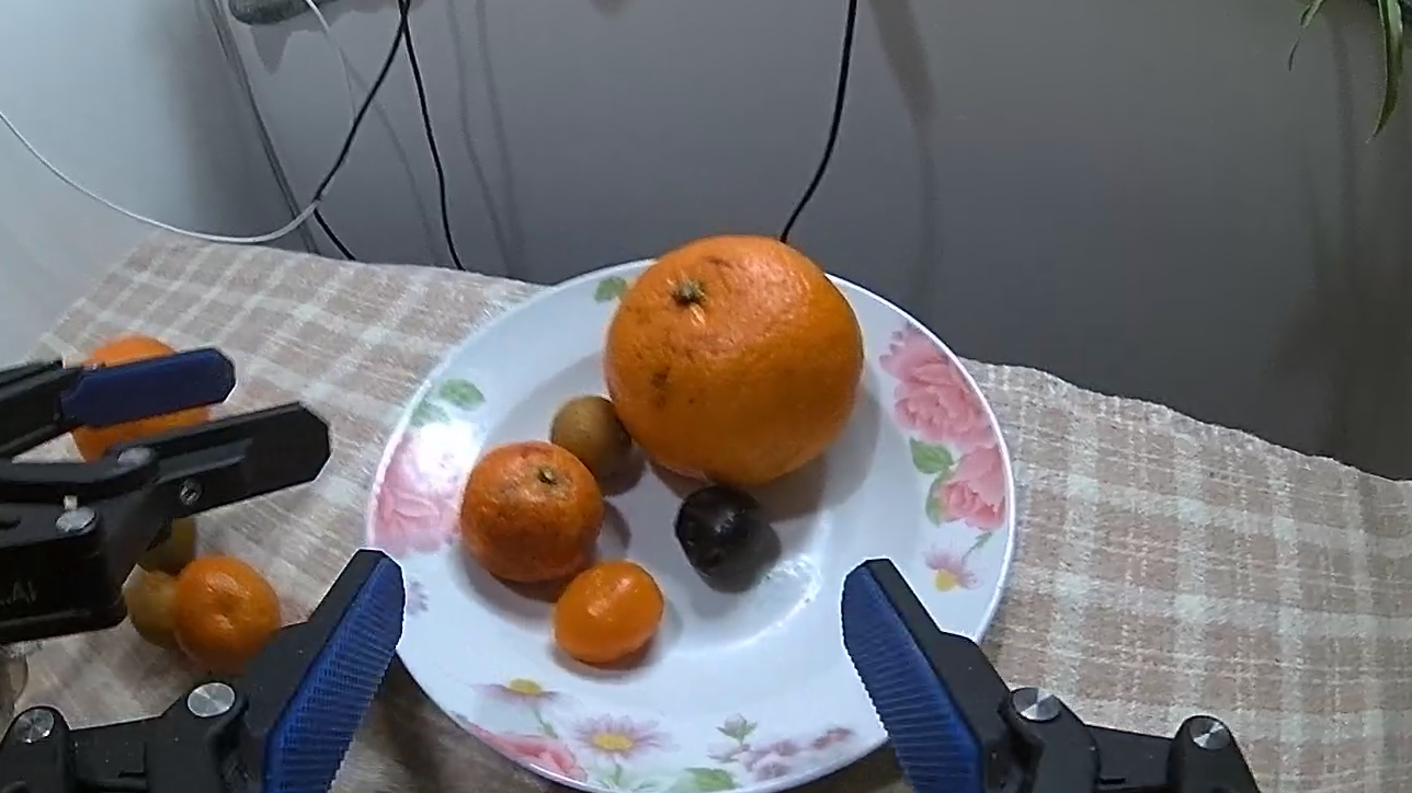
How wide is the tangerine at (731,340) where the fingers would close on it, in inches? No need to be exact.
about 3 inches

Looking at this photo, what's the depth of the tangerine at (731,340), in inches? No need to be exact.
about 6 inches

